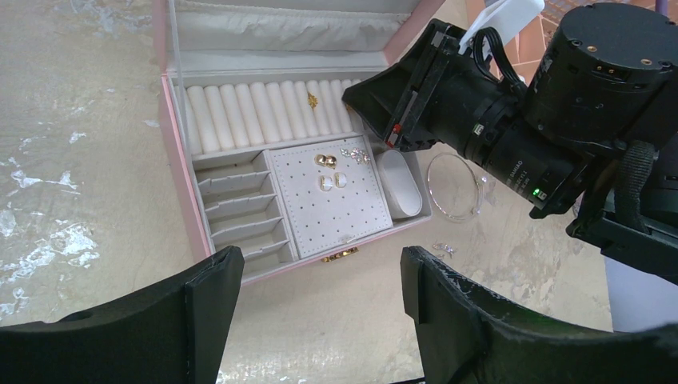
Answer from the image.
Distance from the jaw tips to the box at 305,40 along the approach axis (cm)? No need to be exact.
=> 22 cm
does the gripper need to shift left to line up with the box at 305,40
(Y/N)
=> Y
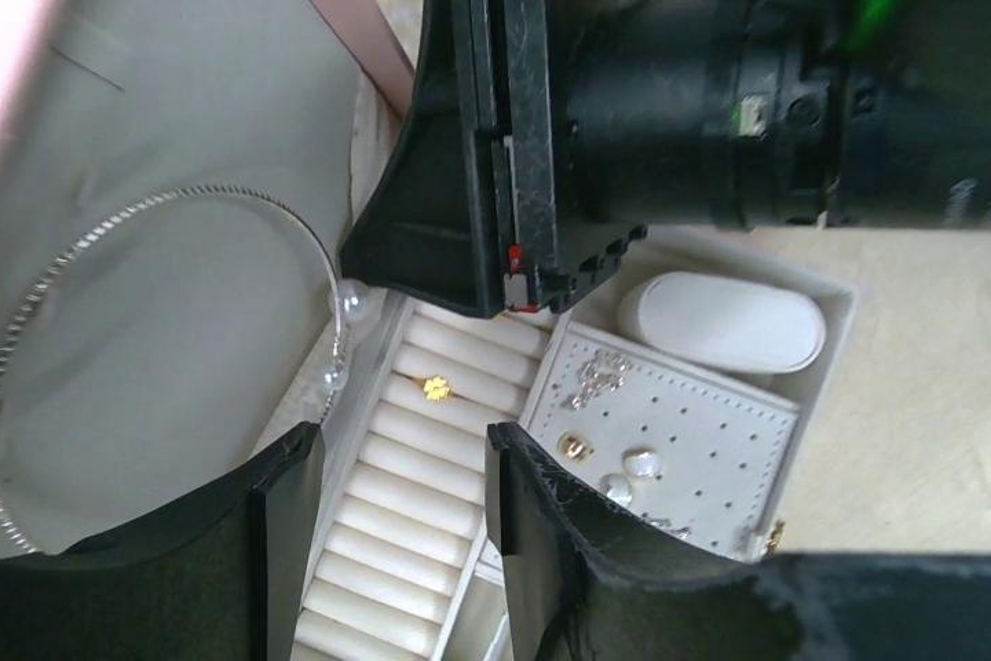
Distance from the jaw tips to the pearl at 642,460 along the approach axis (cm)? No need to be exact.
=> 4 cm
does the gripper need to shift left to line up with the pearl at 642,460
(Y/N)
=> N
